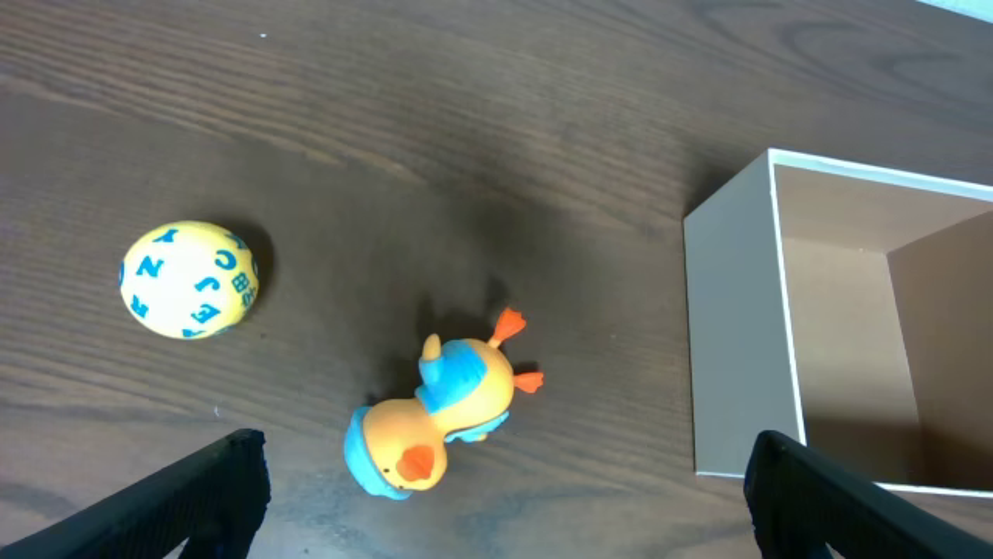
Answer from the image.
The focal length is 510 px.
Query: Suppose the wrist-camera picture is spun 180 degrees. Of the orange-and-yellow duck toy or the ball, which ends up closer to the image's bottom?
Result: The ball
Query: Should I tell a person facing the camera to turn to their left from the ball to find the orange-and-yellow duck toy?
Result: Yes
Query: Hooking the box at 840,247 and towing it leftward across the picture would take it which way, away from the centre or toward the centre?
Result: Toward the centre
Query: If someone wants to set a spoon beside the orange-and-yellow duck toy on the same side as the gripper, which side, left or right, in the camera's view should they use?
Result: Right
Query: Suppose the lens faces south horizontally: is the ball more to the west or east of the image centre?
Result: East
